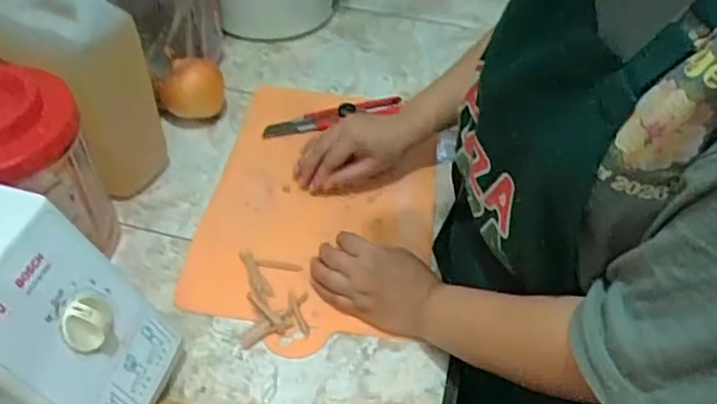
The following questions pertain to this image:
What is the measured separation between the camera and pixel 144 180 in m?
0.676

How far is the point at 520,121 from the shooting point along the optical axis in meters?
0.409

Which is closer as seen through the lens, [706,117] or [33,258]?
[706,117]

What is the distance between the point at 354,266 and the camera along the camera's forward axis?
21.83 inches

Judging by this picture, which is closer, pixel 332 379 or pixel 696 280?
pixel 696 280

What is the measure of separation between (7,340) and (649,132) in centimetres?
40.1

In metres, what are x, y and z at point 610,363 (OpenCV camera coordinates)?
(0.144, 0.092, 0.351)

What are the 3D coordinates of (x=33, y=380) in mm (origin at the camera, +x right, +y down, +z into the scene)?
(-213, 117, 402)

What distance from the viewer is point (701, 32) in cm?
31.3

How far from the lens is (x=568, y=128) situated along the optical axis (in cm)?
37.5

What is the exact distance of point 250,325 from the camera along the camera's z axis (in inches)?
22.36

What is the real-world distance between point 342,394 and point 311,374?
0.109ft

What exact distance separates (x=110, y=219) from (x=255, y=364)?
0.678ft

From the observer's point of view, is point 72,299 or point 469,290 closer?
point 72,299

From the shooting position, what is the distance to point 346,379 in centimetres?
53.5

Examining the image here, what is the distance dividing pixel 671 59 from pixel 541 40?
0.332 ft

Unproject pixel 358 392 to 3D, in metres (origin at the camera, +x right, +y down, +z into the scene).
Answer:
(0.000, 0.163, 0.527)

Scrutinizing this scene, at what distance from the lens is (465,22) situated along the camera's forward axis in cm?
98.2

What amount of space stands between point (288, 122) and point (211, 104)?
0.099 m

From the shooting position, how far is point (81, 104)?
1.974 ft

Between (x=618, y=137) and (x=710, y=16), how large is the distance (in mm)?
74

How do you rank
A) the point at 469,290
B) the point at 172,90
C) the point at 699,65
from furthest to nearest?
1. the point at 172,90
2. the point at 469,290
3. the point at 699,65

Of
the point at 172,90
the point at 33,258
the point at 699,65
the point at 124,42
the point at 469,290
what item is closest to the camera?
the point at 699,65
